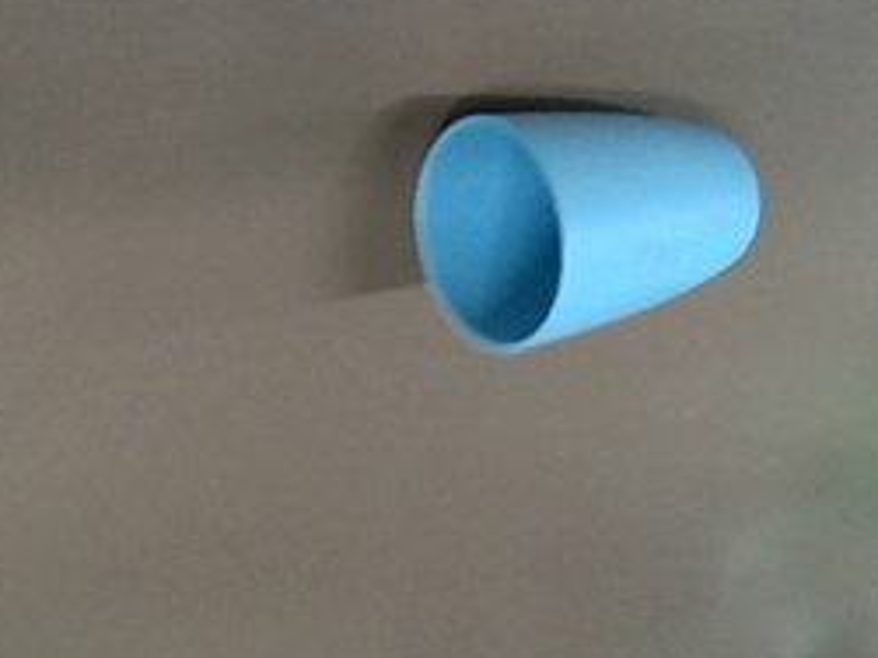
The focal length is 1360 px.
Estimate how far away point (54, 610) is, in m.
0.516
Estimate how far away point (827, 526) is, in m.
0.763
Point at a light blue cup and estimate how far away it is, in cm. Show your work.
Pixel: (666, 211)
Endpoints: (416, 240), (758, 215)
Apparent size = √((758 - 416)² + (240 - 215)²) = 343 px
Physical size ≈ 12.4 cm
Depth = focal length × physical size / apparent size = 1360 × 12.4 / 343 = 49.2 cm
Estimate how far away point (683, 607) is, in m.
0.739
